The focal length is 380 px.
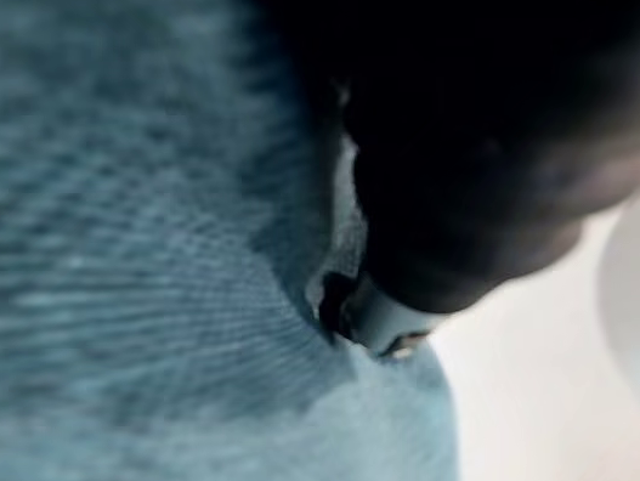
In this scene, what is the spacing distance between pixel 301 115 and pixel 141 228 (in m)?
0.05

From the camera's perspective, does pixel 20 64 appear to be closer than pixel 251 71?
Yes

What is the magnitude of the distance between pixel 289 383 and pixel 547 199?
82 mm

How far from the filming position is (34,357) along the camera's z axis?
63mm

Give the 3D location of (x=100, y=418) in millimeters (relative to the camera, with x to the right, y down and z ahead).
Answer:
(-40, 32, 68)

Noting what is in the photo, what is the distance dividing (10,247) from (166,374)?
0.119ft

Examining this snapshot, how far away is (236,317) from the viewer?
3.76 inches

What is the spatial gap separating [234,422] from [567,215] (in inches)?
3.58

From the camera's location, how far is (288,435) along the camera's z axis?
11.5 centimetres

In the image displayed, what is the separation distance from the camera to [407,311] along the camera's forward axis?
104 millimetres

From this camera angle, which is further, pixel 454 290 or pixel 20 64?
pixel 454 290

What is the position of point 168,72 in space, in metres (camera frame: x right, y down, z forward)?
(-0.030, -0.033, 0.080)

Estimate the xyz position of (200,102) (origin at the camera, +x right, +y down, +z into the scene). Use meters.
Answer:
(-0.026, -0.030, 0.087)

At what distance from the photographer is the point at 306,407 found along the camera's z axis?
12.0cm

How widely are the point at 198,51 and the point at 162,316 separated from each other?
0.183 ft

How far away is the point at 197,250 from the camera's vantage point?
0.09 m

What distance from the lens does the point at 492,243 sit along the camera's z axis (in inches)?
3.48

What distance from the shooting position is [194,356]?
85 mm

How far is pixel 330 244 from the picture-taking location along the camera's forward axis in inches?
4.93

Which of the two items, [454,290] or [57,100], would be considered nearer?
[57,100]
